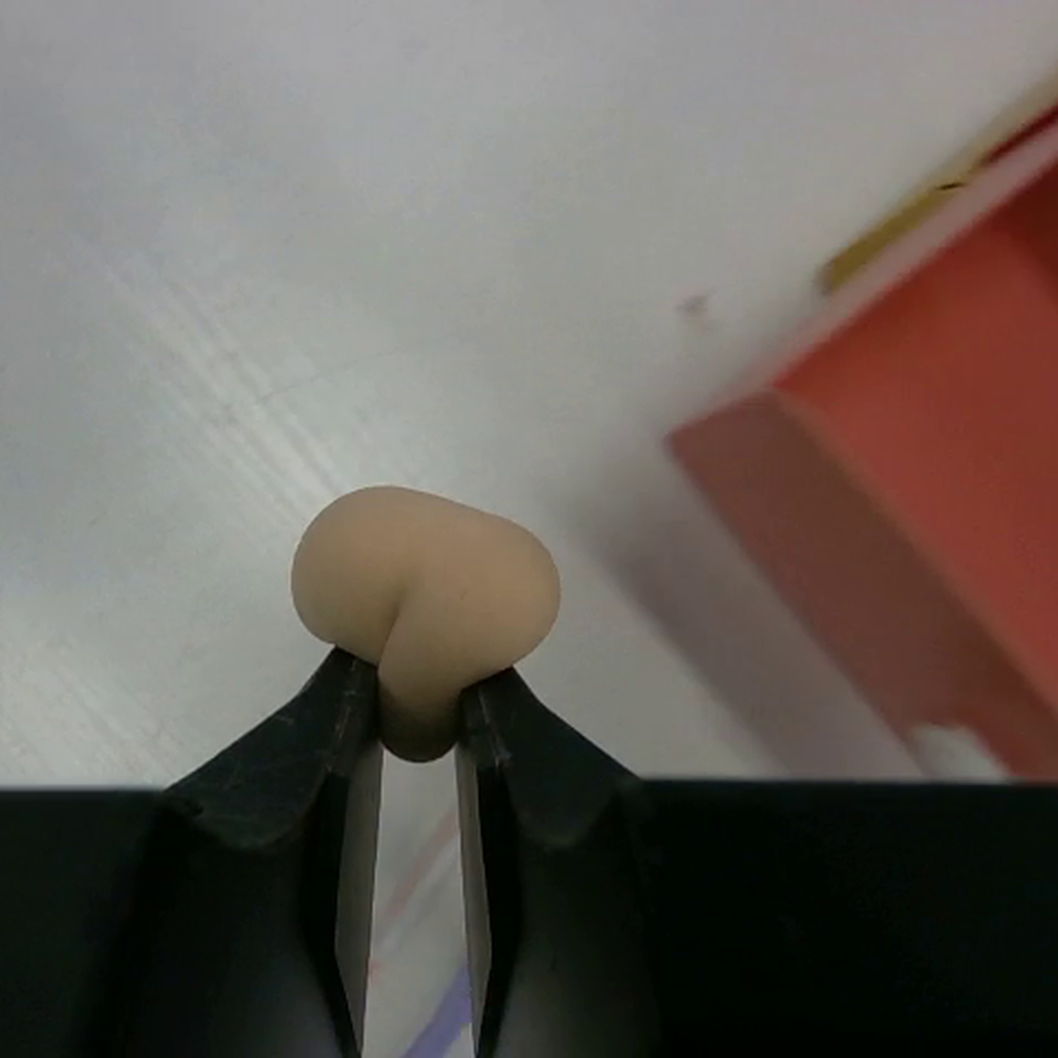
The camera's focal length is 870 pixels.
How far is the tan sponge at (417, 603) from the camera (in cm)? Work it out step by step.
Real size ≈ 3.5 cm
Edge pixels: (317, 516), (494, 671)
Size in pixels = sqrt((494 - 317)^2 + (671 - 516)^2) = 235 px
Distance = focal length * real size / size in pixels = 870 * 3.5 / 235 = 13.0 cm
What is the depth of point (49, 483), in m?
0.265
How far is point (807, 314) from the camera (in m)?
0.296
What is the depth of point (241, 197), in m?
0.279
